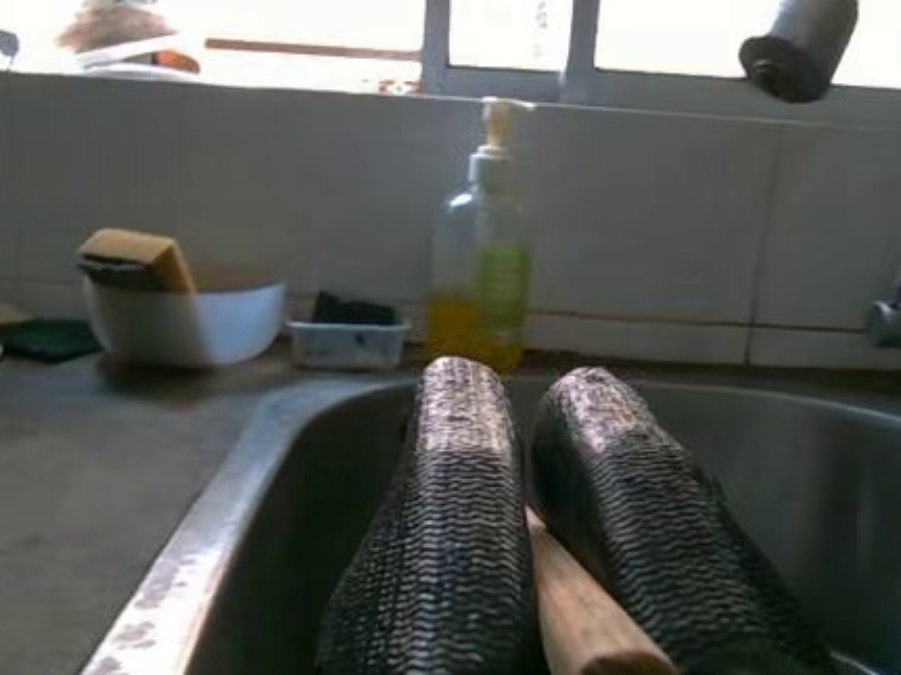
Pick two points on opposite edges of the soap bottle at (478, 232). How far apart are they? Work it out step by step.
Actual span ~ 6.1 cm
Edge pixels: (436, 229), (524, 237)
Span in the image = sqrt((524 - 436)**2 + (237 - 229)**2) = 88 px
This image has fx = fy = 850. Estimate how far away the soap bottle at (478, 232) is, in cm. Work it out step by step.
Distance = focal length * actual span / span in the image = 850 * 6.1 / 88 = 58.9 cm
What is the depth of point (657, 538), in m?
0.065
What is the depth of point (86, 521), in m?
0.337
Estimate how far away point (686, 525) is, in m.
0.066
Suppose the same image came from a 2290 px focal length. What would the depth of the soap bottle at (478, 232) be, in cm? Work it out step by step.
Distance = focal length * actual span / span in the image = 2290 * 6.1 / 88 = 158.7 cm
